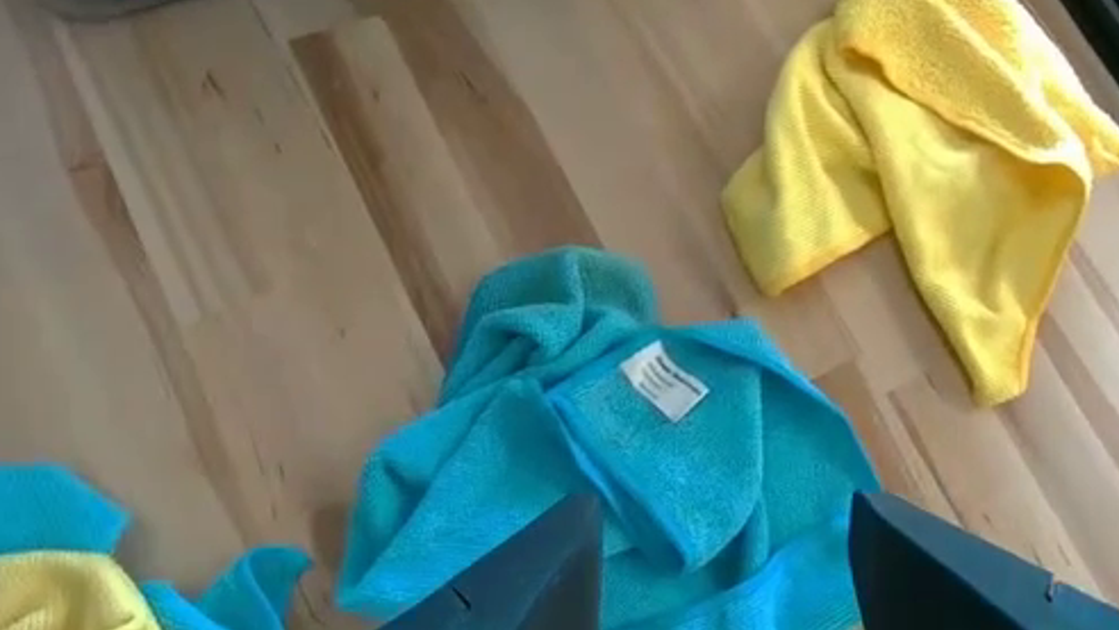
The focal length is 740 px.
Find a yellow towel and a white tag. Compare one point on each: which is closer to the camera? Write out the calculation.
Yellow towel: pixel (942, 139), depth: about 36.3 cm
White tag: pixel (665, 383), depth: about 30.5 cm
Comparison: 30.5 < 36.3
Closer to the camera: white tag
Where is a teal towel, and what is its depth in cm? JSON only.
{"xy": [3, 508], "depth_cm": 25.5}
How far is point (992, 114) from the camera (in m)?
0.365
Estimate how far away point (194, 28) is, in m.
0.331
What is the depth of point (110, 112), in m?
0.314
